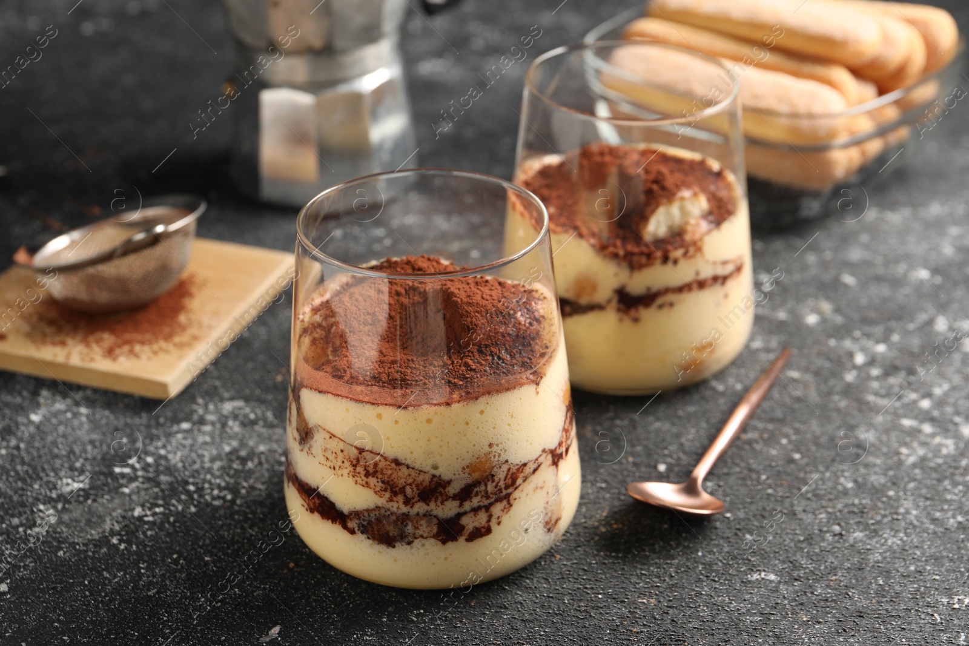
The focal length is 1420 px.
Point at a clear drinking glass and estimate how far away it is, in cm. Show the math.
Location: (427, 382)
Opposite edges: (416, 169), (439, 585)
Size in pixels = √((439 − 416)² + (585 − 169)²) = 417 px
Real size ≈ 11.3 cm
Distance from the camera = focal length × real size ÷ size in pixels = 1420 × 11.3 ÷ 417 = 38.5 cm
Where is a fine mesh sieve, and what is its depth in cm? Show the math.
Location: (121, 255)
Opposite edges: (48, 287), (205, 208)
Size in pixels = √((205 − 48)² + (287 − 208)²) = 176 px
Real size ≈ 6.3 cm
Distance from the camera = focal length × real size ÷ size in pixels = 1420 × 6.3 ÷ 176 = 50.8 cm
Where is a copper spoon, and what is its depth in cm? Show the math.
Location: (719, 447)
Opposite edges: (667, 507), (789, 348)
Size in pixels = √((789 − 667)² + (507 − 348)²) = 200 px
Real size ≈ 6.1 cm
Distance from the camera = focal length × real size ÷ size in pixels = 1420 × 6.1 ÷ 200 = 43.3 cm
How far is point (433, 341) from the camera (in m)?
0.371
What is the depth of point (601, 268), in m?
0.448
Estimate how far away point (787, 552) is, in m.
0.417
